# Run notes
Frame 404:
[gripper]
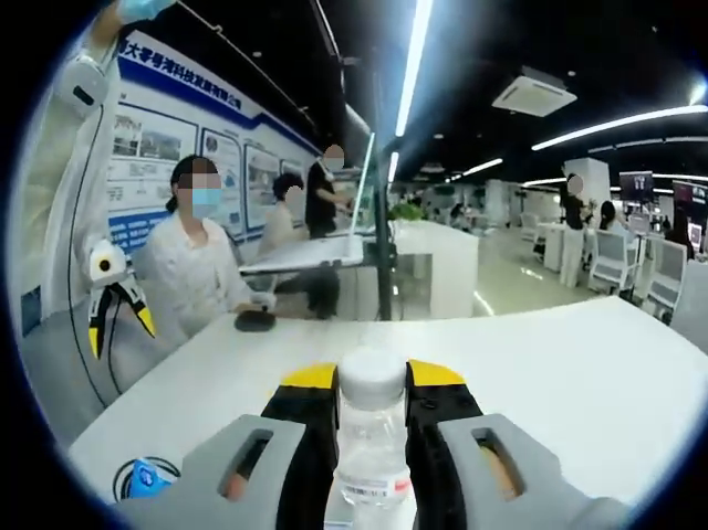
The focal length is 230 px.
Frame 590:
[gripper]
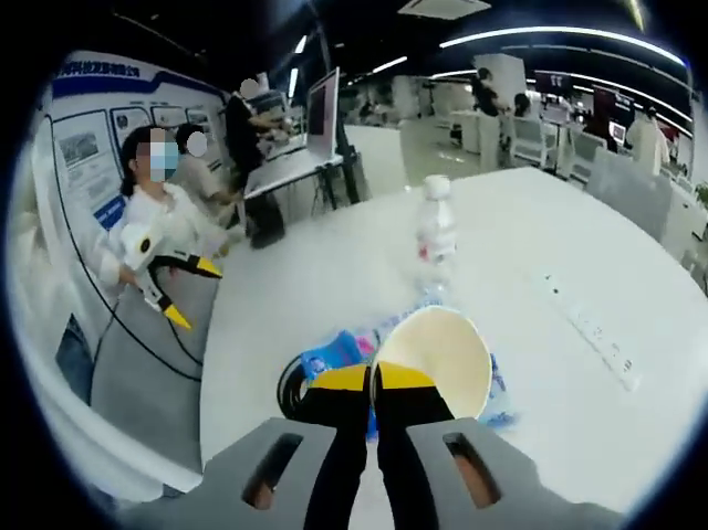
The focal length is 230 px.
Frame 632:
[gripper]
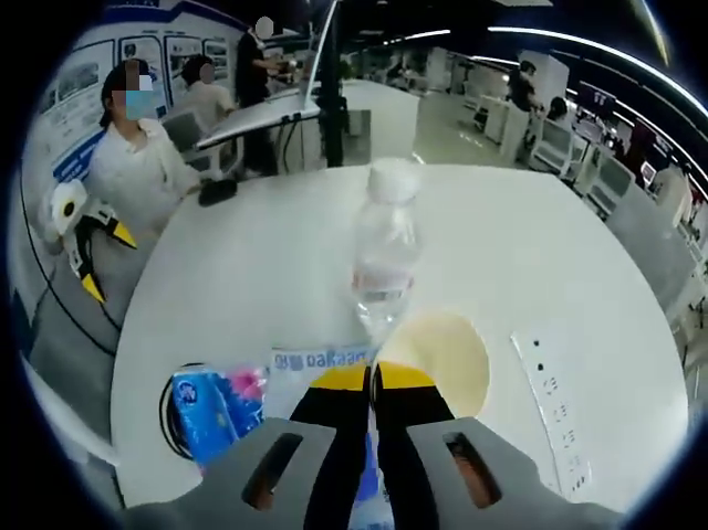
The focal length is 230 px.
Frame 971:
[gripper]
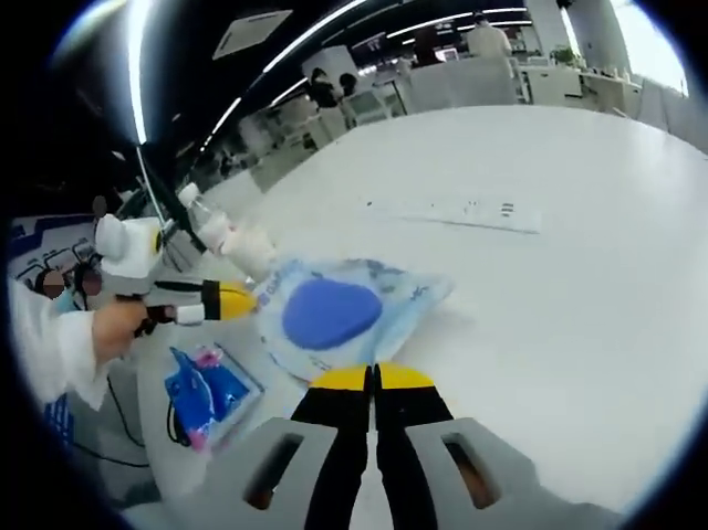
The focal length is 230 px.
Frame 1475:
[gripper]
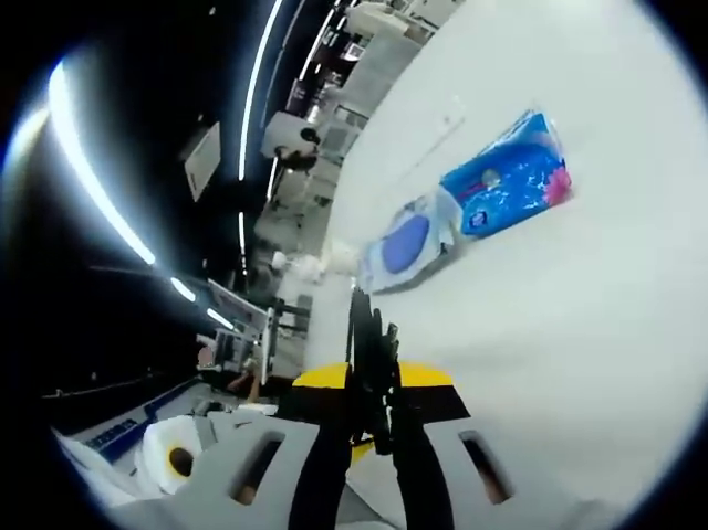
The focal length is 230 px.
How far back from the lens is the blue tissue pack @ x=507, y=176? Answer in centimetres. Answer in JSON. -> {"result_cm": 18.3}
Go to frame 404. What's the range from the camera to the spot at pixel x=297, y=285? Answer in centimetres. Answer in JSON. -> {"result_cm": 171.1}
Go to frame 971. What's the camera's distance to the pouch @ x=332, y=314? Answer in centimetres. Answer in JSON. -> {"result_cm": 19.6}
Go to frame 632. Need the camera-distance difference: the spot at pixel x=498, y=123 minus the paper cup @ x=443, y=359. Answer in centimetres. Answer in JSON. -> {"result_cm": 280.1}
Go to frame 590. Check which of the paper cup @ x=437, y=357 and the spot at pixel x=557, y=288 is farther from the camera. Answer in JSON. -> {"result": "spot at pixel x=557, y=288"}
